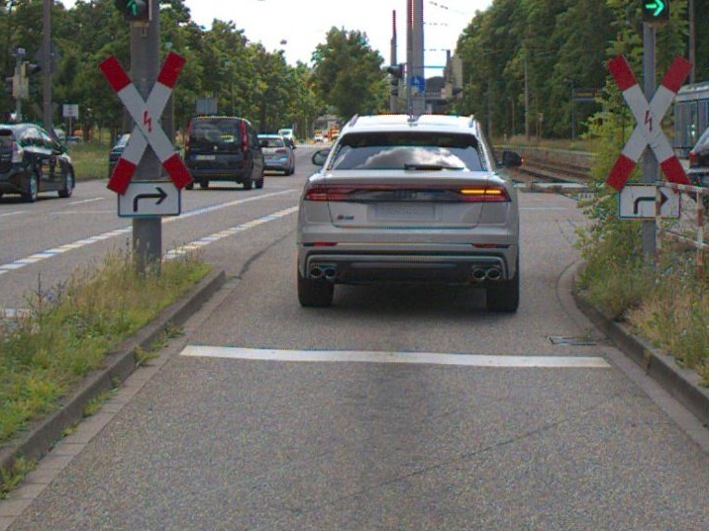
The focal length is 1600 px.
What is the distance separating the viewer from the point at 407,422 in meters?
8.89

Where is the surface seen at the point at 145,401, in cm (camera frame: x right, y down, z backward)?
(-121, 75, -940)

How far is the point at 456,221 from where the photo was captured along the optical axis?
13.4m

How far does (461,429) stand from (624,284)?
4.44 meters

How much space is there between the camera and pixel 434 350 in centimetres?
1189

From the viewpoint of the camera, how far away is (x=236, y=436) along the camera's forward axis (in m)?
8.45

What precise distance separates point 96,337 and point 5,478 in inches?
109

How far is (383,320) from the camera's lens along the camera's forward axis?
13659 millimetres

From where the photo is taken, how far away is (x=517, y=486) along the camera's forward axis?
23.9 ft

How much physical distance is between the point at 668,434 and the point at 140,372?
364cm

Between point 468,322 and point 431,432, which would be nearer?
point 431,432

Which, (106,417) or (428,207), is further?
(428,207)

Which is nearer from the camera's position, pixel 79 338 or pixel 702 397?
pixel 702 397

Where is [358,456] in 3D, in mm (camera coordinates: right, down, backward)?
(24, 886, -7918)

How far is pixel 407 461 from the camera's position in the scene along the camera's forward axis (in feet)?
25.6

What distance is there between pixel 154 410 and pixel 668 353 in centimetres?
371

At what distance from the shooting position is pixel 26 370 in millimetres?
9541

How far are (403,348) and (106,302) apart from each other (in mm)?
2365

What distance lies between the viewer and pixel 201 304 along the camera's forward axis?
1447 cm

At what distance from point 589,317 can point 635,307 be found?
4.75ft

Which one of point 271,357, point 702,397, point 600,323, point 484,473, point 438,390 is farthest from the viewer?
point 600,323

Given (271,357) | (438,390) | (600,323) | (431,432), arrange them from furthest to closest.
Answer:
(600,323) > (271,357) > (438,390) > (431,432)

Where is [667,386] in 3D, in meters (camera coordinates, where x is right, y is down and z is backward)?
(2.03, 0.74, -10.38)
